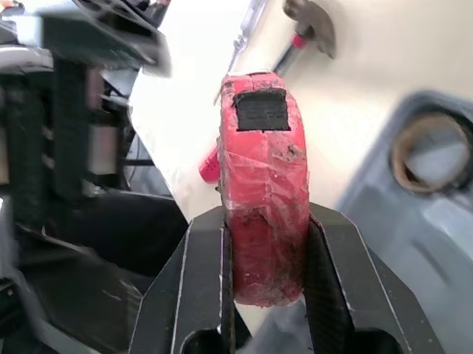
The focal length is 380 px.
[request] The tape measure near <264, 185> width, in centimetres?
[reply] Around 1.9 centimetres
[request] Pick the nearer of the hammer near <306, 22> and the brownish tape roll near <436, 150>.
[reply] The brownish tape roll
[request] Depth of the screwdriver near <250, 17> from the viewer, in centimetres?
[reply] Around 36.6 centimetres
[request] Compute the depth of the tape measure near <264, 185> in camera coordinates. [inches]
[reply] Around 3.0 inches
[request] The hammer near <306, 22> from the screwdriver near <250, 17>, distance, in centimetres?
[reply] Around 11.0 centimetres
